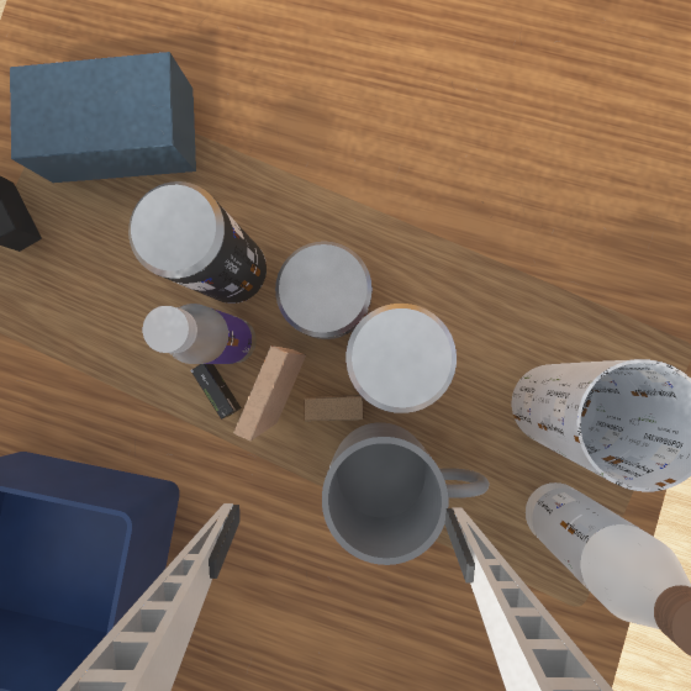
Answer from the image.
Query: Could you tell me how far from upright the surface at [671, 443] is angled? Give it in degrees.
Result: ~1 deg
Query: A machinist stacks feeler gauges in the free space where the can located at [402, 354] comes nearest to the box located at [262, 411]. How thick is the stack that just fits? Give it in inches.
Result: ~1.7 inches
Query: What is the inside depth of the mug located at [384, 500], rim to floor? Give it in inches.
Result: ~2.9 inches
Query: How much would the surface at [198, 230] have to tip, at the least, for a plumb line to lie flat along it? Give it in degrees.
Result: ~90 deg
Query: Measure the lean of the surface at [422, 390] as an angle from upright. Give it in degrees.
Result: ~90 deg
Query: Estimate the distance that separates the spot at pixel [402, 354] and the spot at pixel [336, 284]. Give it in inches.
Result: ~4.3 inches
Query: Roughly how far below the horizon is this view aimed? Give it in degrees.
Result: ~86 deg
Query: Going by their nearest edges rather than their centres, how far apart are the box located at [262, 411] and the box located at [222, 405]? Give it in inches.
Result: ~0.9 inches
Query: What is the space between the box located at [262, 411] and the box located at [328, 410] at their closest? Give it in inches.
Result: ~0.6 inches
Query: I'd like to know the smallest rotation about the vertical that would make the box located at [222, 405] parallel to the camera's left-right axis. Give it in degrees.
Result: ~56 deg
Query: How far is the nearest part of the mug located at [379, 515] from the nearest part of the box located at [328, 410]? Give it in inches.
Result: ~0.3 inches
